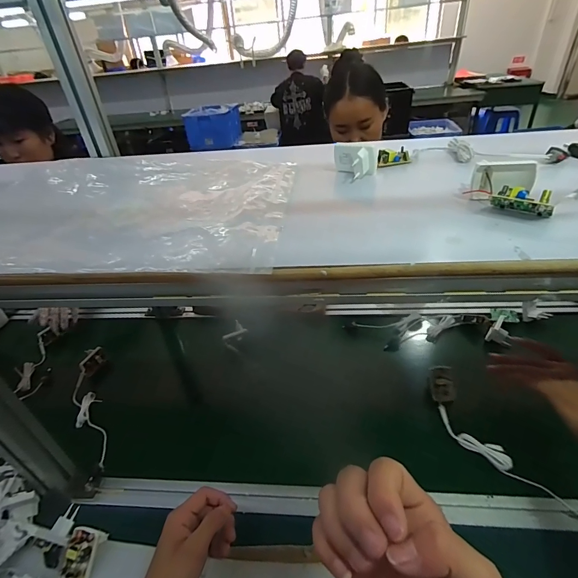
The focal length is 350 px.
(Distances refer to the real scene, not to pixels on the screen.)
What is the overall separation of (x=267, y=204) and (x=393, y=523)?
321 mm

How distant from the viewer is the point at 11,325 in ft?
3.142

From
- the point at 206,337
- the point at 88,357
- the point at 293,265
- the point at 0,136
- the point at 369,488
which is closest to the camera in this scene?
the point at 369,488

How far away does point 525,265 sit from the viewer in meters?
0.285

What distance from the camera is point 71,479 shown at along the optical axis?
0.548m

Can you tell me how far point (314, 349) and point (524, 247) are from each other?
0.556 m

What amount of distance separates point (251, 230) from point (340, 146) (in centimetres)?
21.9

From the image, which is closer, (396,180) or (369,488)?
(369,488)

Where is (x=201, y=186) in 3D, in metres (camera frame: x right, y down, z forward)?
(-0.121, -0.143, 0.484)

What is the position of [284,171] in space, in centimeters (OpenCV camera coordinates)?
(-0.6, -16.8, 49.5)

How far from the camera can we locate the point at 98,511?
0.524m

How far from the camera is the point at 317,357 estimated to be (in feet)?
2.636

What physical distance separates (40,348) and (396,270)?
2.911 ft

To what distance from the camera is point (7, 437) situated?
1.558 ft

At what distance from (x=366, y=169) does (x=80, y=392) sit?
70.7 cm

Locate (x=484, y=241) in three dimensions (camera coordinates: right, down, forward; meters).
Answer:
(0.179, -0.043, 0.317)

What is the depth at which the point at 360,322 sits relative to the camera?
2.650 feet

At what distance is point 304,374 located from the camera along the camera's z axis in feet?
2.607

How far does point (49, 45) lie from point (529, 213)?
0.760 meters

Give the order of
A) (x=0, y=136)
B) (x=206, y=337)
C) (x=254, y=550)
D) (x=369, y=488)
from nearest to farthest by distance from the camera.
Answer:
(x=369, y=488)
(x=254, y=550)
(x=206, y=337)
(x=0, y=136)

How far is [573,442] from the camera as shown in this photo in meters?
0.513

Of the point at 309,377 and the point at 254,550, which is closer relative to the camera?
the point at 254,550

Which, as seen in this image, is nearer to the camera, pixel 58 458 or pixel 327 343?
pixel 58 458
